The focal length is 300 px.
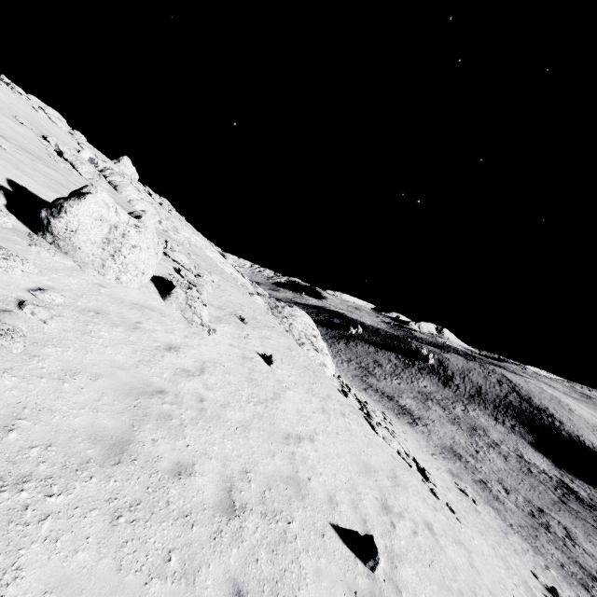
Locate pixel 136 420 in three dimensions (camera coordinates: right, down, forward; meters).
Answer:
(-3.15, 2.37, 5.80)

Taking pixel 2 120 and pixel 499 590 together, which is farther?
pixel 2 120

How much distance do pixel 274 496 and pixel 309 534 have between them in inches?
38.5

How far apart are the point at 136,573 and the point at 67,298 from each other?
20.6 ft

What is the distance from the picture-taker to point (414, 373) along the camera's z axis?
2933 inches

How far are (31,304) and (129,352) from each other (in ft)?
7.16

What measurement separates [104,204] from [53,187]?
20.8 ft

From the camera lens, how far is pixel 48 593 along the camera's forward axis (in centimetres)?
313

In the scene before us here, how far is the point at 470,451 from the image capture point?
43625 millimetres

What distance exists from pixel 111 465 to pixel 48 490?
2.89ft

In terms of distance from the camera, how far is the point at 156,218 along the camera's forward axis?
21.6 metres

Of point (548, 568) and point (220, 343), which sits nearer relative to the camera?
point (220, 343)

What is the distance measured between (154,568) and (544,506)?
4752 cm

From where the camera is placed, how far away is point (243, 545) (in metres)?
5.00

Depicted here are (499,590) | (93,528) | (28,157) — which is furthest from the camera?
(28,157)

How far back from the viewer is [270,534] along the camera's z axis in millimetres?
5527

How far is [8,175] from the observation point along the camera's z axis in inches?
417

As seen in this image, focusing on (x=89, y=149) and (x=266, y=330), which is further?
(x=89, y=149)

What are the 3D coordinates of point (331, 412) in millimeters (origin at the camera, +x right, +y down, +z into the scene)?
(1515, 5228, 13656)

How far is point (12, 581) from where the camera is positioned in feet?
9.96

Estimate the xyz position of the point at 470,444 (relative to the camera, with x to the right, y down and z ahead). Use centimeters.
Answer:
(2667, 2262, 4625)

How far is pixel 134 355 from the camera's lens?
24.5ft

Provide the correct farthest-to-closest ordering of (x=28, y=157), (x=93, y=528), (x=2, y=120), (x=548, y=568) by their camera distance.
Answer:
(x=548, y=568) → (x=2, y=120) → (x=28, y=157) → (x=93, y=528)
